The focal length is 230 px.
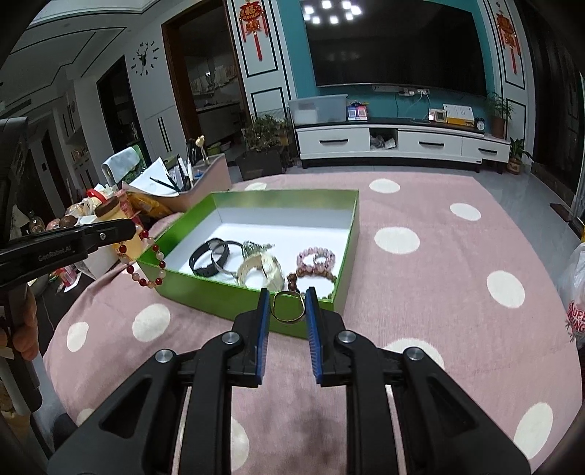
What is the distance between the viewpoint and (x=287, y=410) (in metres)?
0.159

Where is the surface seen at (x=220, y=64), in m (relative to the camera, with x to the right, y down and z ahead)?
(-1.271, -3.174, 3.097)

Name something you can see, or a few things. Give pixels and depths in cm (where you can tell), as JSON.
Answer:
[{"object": "pink dotted cloth", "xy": [439, 292], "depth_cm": 22.7}, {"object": "thin metal bangle", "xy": [288, 307]}]

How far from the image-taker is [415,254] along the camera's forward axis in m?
0.288

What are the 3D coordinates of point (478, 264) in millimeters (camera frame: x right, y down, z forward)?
(275, 39, 240)

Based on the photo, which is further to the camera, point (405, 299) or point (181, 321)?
point (181, 321)

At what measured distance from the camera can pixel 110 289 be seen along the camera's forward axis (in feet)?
1.100

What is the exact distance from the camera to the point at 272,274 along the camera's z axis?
262 mm

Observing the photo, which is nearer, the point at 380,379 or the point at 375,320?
the point at 380,379

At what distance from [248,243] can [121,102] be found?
4.414 metres

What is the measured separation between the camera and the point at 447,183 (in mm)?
440

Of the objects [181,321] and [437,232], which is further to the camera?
[437,232]

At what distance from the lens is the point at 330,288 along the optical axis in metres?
0.268

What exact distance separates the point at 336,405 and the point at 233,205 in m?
0.364

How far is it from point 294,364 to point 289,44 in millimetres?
2302

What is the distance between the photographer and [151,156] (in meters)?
2.639

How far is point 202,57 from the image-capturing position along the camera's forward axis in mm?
2980

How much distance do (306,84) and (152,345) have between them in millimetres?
2185
